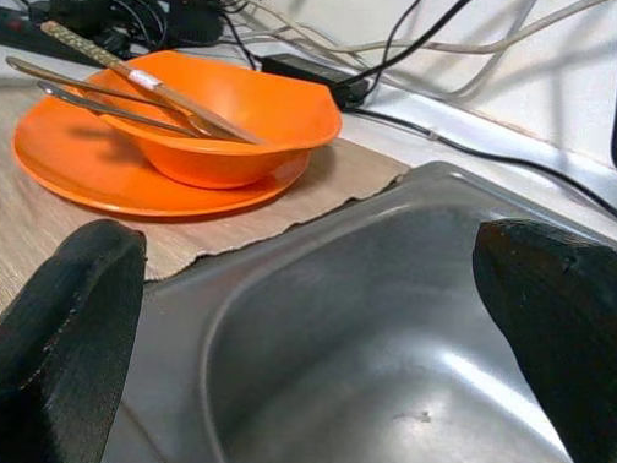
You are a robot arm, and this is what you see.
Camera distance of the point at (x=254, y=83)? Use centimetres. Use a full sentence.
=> From the lens, the point at (x=254, y=83) is about 42.5 centimetres away.
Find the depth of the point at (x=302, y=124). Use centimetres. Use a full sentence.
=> The point at (x=302, y=124) is at a depth of 39.2 centimetres.
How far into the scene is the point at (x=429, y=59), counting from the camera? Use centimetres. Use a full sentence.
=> The estimated depth of the point at (x=429, y=59) from the camera is 54.4 centimetres.
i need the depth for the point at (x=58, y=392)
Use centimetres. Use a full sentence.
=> Along the camera's viewing axis, the point at (x=58, y=392) is 6.1 centimetres out.
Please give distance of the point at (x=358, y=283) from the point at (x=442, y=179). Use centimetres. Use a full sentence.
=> The straight-line distance between the point at (x=358, y=283) and the point at (x=442, y=179) is 13.4 centimetres.
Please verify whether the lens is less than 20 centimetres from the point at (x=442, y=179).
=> No.
